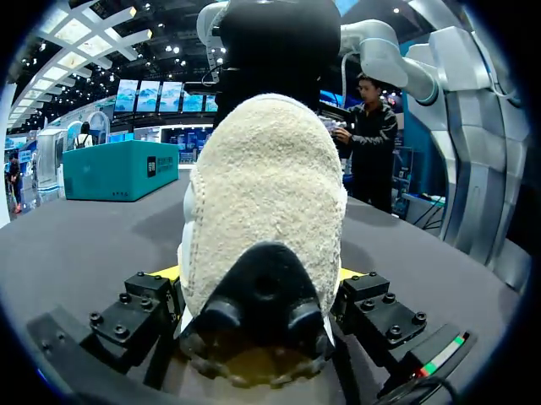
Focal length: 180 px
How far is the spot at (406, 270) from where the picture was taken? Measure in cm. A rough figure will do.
15

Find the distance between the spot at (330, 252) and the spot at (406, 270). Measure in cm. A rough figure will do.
17

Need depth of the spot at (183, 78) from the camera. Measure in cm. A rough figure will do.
369

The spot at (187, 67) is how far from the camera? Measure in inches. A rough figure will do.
138

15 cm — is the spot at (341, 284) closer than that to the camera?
Yes

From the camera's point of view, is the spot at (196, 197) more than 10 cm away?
No

